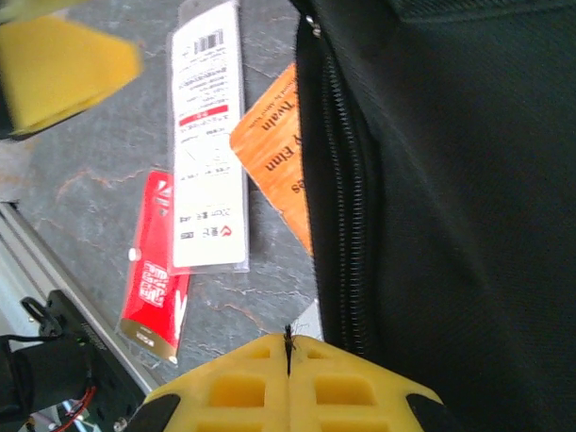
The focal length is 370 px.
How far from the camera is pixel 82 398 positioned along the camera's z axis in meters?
0.381

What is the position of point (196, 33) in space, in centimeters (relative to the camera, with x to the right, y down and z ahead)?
(-7.9, -15.8, 31.8)

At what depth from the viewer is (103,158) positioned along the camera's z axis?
405 millimetres

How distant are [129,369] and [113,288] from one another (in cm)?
8.4

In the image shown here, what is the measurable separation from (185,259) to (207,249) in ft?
0.087

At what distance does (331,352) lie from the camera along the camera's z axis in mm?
80

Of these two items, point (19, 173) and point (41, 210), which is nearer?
point (41, 210)

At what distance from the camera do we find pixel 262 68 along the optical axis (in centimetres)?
28.5

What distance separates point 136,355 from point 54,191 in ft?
0.811

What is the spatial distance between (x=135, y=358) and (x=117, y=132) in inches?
9.17

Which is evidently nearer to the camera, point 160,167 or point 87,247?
point 160,167

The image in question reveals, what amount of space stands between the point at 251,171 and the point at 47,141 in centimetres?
37.7

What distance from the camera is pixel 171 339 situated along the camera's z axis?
0.328 metres

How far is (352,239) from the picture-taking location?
0.444 ft

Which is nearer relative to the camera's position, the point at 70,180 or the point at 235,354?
the point at 235,354

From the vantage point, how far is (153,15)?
36.2cm

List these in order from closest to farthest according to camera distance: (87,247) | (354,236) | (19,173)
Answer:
1. (354,236)
2. (87,247)
3. (19,173)

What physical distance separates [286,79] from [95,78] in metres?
0.117

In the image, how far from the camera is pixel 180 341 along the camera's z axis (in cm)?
32.8

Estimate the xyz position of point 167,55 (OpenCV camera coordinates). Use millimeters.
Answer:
(-115, -153, 348)

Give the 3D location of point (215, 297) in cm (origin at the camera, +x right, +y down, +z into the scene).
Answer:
(-6.0, 6.8, 30.6)

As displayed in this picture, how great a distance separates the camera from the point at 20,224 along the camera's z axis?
1.702 ft

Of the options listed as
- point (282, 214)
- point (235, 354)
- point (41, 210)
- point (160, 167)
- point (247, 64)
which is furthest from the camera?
point (41, 210)
